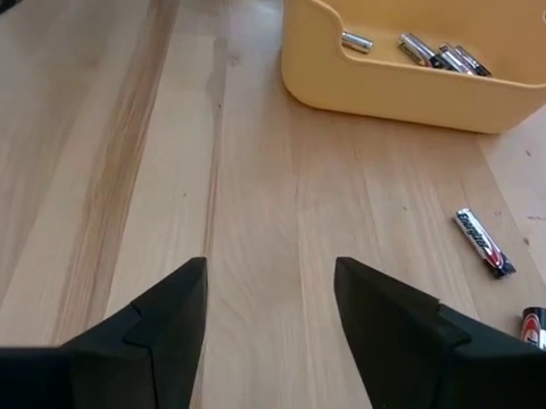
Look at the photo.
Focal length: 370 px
1. From the camera's point of view, is the spot at pixel <358, 280> more than 0.071m away? Yes or no?
yes
2. Which one is closer up, the spot at pixel <514, 226> or the spot at pixel <396, 353>?
the spot at pixel <396, 353>
3. Identify whichever of the spot at pixel <498, 91> and the spot at pixel <65, 288> lies farther from the camera.
the spot at pixel <498, 91>
4. Camera distance of the spot at pixel <170, 192>? Measure in m. No need to be exact.
0.20m
5. Estimate the distance that separates the spot at pixel <358, 280> and the spot at pixel <65, 288>. Measure in m. No need to be exact.
0.14m
6. Tell me the distance between the camera and the spot at pixel <497, 96>. Measure in m. No need to be exact.
0.25m
7. Kindly provide the distance between the spot at pixel <396, 353> and the spot at pixel <514, 226>. Measure in m. No need to be exact.
0.21m
